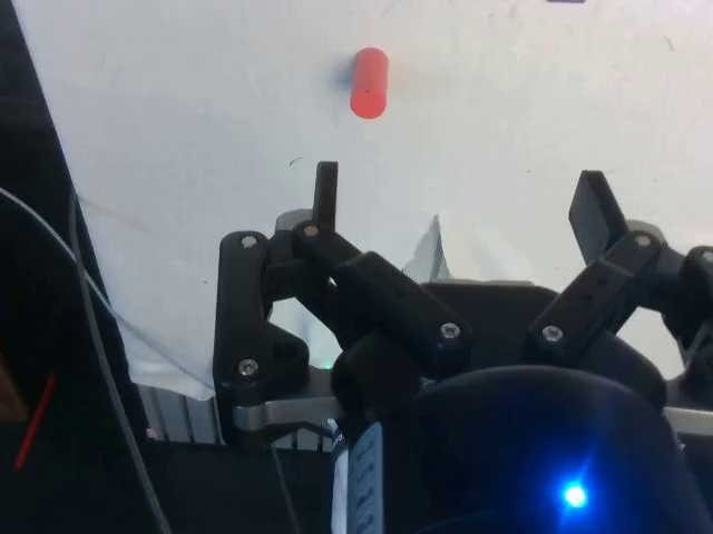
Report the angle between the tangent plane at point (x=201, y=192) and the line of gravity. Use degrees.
90°

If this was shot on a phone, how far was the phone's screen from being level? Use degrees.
47°

